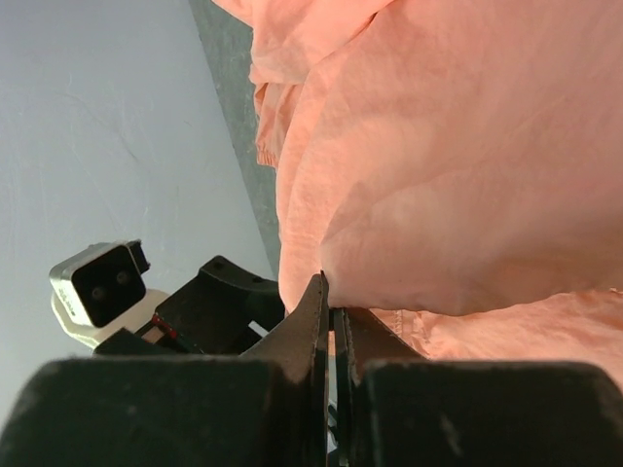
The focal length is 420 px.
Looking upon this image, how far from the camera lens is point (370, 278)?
0.131 meters

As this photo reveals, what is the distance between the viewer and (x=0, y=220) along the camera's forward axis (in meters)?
0.635

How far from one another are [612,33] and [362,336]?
10.7 centimetres

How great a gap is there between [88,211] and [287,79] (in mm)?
514

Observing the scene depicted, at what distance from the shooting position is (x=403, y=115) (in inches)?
6.41

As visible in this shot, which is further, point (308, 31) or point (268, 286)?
point (268, 286)

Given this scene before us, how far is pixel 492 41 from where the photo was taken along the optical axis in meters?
0.137

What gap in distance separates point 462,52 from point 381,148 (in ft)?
0.149

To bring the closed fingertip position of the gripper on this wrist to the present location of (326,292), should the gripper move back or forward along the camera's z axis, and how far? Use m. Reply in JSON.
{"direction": "back", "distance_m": 0.028}

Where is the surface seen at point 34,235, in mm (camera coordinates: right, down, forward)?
(-413, 4, 652)

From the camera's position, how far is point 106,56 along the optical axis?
0.654m

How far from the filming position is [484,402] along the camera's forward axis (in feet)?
0.103

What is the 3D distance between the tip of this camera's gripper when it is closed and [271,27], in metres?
0.144

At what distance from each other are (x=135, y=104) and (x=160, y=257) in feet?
0.808

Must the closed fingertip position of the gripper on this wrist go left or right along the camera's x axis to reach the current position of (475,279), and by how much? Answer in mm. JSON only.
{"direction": "right", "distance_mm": 44}

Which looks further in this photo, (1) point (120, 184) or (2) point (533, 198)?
(1) point (120, 184)

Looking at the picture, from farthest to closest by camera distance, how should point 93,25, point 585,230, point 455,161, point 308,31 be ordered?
1. point 93,25
2. point 308,31
3. point 455,161
4. point 585,230

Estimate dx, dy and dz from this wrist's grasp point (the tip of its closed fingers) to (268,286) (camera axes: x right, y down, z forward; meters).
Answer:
(-0.035, 0.017, 0.123)

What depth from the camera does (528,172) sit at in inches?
5.02

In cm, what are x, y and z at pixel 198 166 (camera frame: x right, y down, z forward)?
(-18.8, -11.2, 71.8)

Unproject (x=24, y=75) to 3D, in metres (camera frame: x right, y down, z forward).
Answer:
(-0.407, -0.226, 0.623)

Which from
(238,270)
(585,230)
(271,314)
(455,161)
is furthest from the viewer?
(238,270)

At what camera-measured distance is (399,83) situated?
0.164 m

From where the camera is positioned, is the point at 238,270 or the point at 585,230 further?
the point at 238,270

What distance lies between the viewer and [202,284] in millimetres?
290

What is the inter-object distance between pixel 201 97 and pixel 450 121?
62.9 cm

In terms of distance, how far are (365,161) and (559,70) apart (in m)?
0.075
